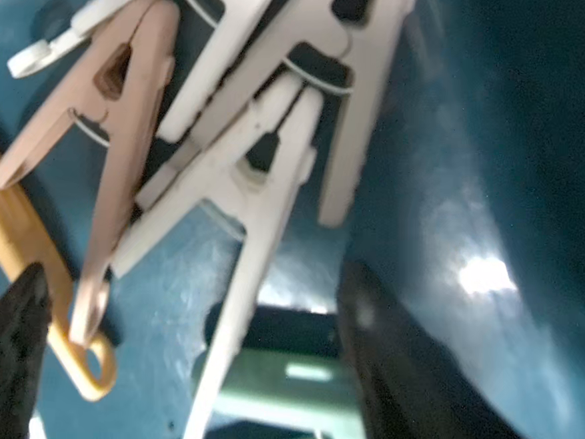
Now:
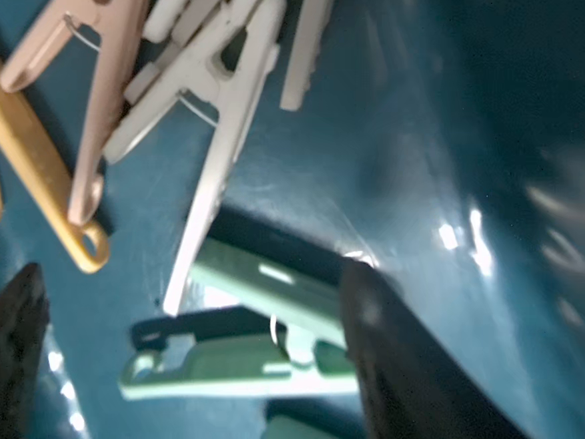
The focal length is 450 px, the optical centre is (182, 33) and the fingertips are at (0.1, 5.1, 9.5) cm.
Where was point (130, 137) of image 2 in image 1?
[141, 248]
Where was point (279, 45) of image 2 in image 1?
[316, 149]
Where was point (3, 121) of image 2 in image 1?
out of view
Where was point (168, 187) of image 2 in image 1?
[185, 296]
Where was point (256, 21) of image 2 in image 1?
[290, 125]
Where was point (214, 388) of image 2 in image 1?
out of view
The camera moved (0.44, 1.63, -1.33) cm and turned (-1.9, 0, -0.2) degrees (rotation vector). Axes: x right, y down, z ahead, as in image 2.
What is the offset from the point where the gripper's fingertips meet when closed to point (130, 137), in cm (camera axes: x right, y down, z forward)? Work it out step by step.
Match in image 1: (141, 248)
Lens distortion: small
Corrected for the turn = (141, 248) rotated by (1.9, 0, 0.2) degrees = (141, 230)
Parallax in y = 230 - 137 = 93 px
Pixels from centre = 230 - 33 = 197 px
Depth = (focal length * move down - pixels from centre * move ahead) / parallax = (450 * 1.63 - 197 * (-1.33)) / 93 = (733.5 - (-262.01)) / 93 = 995.51 / 93 = 10.7 cm
Right of the camera ≈ -1.2 cm
Down from the camera ≈ 2.3 cm
Offset = (right, down, depth) - fingertips = (-1.2, 2.3, 10.7) - (0.1, 5.1, 9.5) = (-1.3, -2.8, 1.2) cm
Would closing now pinch that exact spot? no
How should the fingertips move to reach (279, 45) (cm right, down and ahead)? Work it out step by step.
Match in image 1: (316, 149)
Lens distortion: small
Corrected for the turn = (316, 149) rotated by (1.9, 0, 0.2) degrees = (315, 134)
Parallax in y = 134 - 45 = 89 px
Pixels from centre = 134 - 33 = 101 px
Depth = (focal length * move down - pixels from centre * move ahead) / parallax = (450 * 1.63 - 101 * (-1.33)) / 89 = (733.5 - (-134.33)) / 89 = 867.83 / 89 = 9.8 cm
Right of the camera = (x - centre x) * depth / focal length = (279 - 182) * 9.8 / 450 = 2.1 cm
Down from the camera = (y - centre y) * depth / focal length = (45 - 33) * 9.8 / 450 = 0.3 cm
Offset = (right, down, depth) - fingertips = (2.1, 0.3, 9.8) - (0.1, 5.1, 9.5) = (2.0, -4.8, 0.3) cm
Would closing now pinch that exact spot? no
